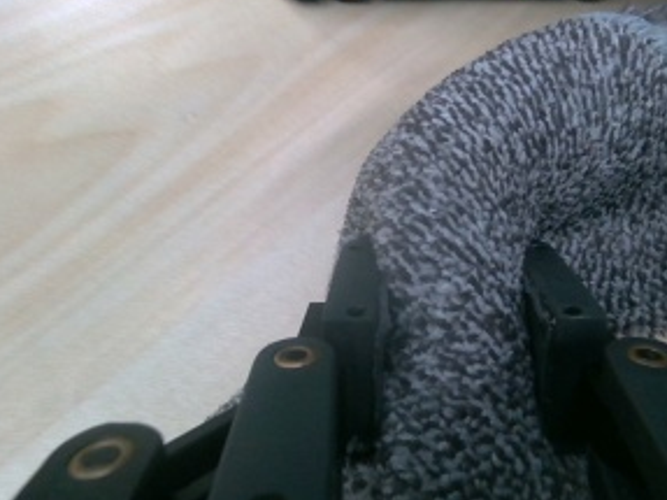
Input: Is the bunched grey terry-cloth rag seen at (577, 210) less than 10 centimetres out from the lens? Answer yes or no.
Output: Yes.
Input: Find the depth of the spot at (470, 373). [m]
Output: About 0.063 metres.
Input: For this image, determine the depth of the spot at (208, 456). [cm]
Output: About 6.5 centimetres.
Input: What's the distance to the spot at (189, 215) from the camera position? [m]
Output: About 0.132 metres.
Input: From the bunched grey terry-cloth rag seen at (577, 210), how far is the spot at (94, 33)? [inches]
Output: About 5.6 inches.
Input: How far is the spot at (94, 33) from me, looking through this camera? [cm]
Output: About 15.2 centimetres.
